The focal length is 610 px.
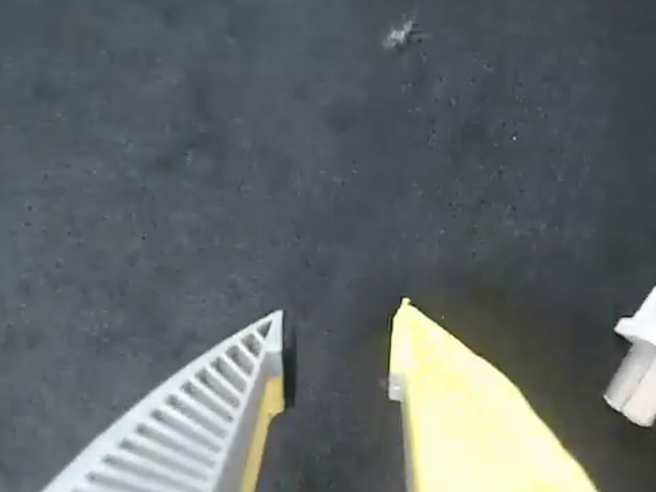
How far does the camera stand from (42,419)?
0.535ft

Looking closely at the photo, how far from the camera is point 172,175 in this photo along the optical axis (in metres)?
0.159

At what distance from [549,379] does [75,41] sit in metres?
0.149

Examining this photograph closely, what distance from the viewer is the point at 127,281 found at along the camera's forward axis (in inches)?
6.33

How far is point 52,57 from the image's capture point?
0.531 feet

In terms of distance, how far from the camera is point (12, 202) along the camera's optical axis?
0.536 ft

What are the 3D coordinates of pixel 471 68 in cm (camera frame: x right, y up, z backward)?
(3.5, 4.4, -15.2)

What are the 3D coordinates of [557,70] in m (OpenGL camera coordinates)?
(0.056, 0.043, -0.151)

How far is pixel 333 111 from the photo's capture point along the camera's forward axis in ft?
0.509

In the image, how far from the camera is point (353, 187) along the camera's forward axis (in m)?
0.155

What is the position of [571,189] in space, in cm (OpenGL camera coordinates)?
(5.9, 1.4, -15.1)

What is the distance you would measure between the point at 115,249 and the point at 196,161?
3.2 centimetres

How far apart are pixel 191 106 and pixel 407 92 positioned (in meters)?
0.056

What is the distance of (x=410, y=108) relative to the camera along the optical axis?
154 millimetres

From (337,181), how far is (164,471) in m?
0.088

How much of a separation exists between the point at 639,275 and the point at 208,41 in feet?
0.399

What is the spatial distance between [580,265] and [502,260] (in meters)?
0.019

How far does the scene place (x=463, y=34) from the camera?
0.152 metres
